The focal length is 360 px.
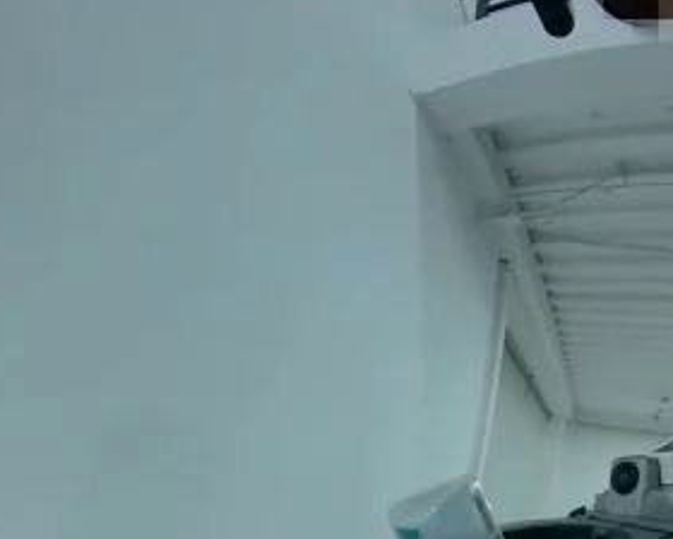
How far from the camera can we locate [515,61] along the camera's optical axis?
110.1cm

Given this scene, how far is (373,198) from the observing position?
3.492ft

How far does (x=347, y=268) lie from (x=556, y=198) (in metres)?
1.445

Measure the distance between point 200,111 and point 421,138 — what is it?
888 millimetres

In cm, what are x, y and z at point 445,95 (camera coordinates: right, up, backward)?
(36.5, 62.8, -127.0)

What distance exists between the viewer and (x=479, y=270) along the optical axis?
174.0 centimetres

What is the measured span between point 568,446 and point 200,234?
5.697m

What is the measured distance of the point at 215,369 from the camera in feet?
2.017

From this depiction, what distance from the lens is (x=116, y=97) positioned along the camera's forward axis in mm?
556

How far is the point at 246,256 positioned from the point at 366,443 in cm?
59.0

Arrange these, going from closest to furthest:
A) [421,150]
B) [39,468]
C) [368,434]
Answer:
[39,468]
[368,434]
[421,150]

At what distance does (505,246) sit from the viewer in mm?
1944

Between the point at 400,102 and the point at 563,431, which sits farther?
the point at 563,431

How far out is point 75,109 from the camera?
19.85 inches

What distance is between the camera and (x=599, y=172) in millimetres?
1551

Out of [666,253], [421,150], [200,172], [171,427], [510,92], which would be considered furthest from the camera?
[666,253]

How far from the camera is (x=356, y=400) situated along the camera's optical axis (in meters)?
0.898

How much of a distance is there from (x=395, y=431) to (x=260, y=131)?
0.884 meters

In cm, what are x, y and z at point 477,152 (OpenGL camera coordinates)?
(56.9, 50.9, -150.4)

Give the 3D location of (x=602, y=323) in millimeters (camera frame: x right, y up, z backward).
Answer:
(2161, -318, -2538)

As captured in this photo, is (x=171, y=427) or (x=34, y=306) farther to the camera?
(x=171, y=427)

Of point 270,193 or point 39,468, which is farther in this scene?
point 270,193

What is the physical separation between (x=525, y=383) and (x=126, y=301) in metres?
3.560
